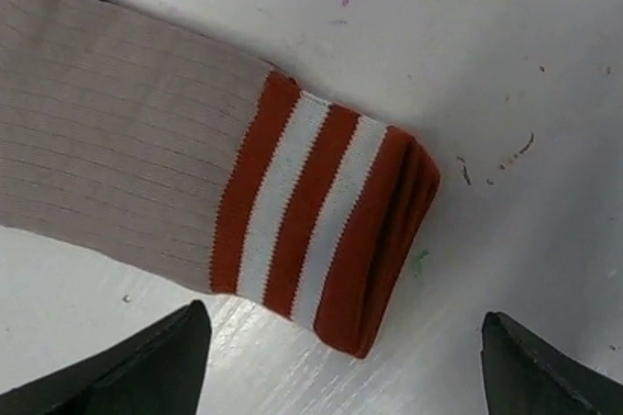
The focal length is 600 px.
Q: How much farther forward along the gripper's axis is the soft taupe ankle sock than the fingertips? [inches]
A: Close to 3.1 inches.
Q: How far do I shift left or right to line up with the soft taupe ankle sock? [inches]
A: Maybe 3.8 inches left.
